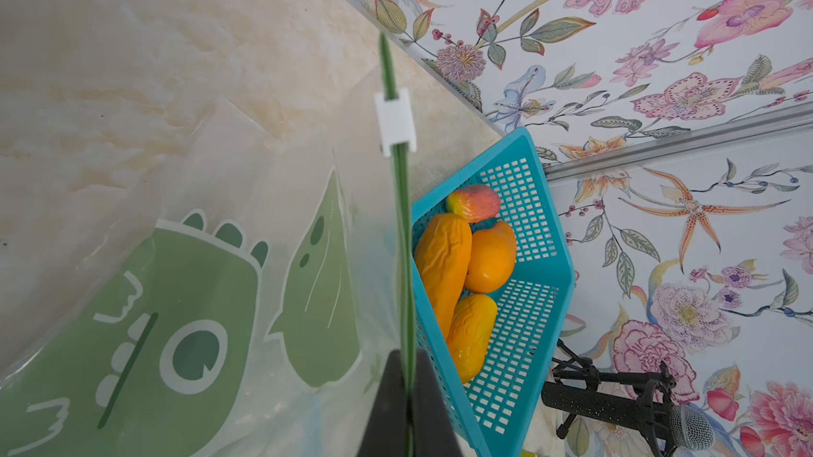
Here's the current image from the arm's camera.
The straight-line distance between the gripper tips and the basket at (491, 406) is 36 cm.
